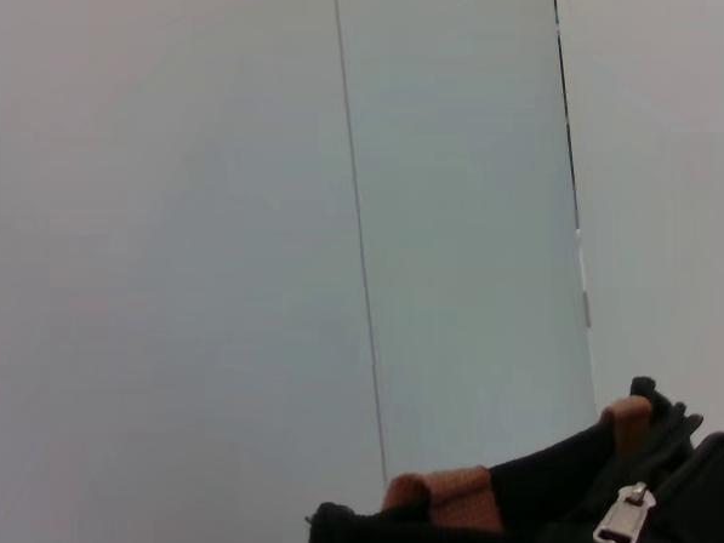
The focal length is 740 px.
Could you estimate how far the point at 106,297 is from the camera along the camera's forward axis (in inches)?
19.08

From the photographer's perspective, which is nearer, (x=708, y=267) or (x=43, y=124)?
(x=43, y=124)

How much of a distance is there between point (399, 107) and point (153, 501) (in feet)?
1.285

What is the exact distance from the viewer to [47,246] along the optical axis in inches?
18.20

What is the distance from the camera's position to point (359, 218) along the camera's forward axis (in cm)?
63.7

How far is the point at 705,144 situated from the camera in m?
0.788

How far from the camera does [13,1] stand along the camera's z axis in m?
0.455

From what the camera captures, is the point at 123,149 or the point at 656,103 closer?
the point at 123,149

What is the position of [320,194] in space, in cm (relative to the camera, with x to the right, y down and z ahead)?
(-3.4, -6.4, 60.8)

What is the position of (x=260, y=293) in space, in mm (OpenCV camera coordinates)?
(-78, 17, 566)

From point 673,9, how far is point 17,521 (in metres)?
0.769

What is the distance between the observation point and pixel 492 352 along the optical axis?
755mm

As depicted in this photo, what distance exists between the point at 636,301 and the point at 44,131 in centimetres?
64.4

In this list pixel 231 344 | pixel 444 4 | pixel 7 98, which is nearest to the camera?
pixel 7 98

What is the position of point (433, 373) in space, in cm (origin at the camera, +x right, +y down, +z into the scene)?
(6.7, 9.7, 69.5)

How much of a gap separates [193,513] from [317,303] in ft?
0.604

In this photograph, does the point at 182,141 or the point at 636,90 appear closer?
the point at 182,141

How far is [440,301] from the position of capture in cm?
70.4

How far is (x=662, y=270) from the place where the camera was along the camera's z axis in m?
0.823

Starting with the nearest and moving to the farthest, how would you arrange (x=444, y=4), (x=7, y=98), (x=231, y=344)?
(x=7, y=98)
(x=231, y=344)
(x=444, y=4)

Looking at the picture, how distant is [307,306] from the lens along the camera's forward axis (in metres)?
0.595

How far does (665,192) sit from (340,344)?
426mm

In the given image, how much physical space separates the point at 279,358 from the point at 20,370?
0.629 feet
